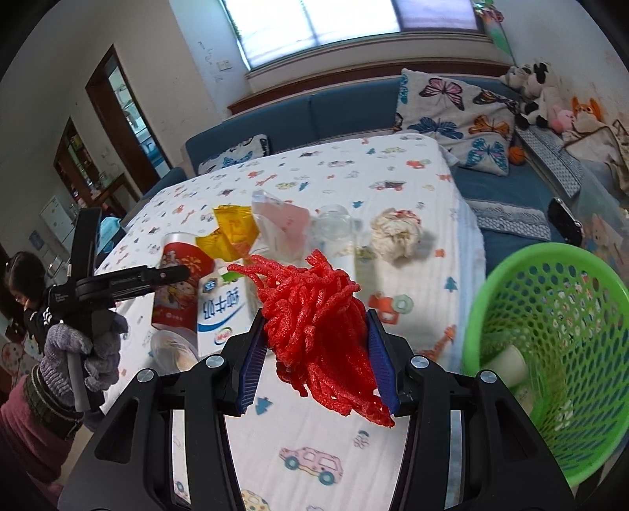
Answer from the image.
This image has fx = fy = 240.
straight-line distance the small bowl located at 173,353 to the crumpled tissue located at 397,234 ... 264 mm
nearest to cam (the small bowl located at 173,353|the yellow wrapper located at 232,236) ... The small bowl
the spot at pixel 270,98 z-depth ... 1425 mm
